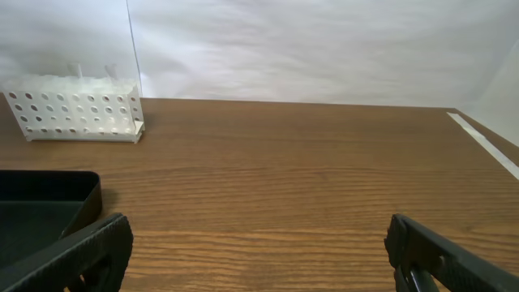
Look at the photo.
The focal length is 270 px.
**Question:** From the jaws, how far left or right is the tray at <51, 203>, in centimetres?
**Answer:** 26 centimetres left

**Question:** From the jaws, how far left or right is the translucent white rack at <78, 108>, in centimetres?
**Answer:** 30 centimetres left

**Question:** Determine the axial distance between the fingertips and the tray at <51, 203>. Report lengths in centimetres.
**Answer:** 14 centimetres

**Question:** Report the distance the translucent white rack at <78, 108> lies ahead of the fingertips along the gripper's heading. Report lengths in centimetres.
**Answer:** 29 centimetres

